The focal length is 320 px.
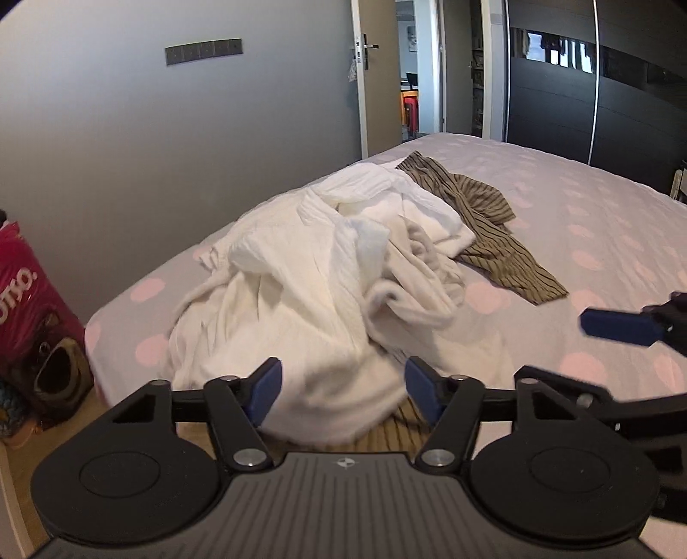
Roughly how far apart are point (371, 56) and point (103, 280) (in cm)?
209.5

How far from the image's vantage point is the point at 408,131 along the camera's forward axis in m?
3.655

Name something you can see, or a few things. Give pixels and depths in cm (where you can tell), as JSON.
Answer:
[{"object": "dark wardrobe", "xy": [601, 86]}, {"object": "brown striped garment", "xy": [493, 224], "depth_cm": 56.0}, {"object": "bed", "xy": [579, 206], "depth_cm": 71.1}]

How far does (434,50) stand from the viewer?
2.921 meters

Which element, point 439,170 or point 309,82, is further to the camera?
point 309,82

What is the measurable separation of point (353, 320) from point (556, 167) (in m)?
1.248

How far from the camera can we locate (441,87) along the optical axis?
319.4 cm

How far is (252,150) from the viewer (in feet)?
5.060

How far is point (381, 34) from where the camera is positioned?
71.43 inches

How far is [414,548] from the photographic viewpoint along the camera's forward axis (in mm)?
36

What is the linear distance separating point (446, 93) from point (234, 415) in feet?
13.715

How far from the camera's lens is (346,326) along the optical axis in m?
0.259

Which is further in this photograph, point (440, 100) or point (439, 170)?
point (440, 100)

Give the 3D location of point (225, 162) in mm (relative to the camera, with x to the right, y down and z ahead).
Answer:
(-621, -613, 1447)

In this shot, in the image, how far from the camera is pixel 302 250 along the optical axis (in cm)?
30.5

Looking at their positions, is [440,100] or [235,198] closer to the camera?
[235,198]

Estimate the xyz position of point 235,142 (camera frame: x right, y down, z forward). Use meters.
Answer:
(-0.579, -0.717, 1.443)

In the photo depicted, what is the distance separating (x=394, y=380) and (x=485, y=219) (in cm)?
40.4
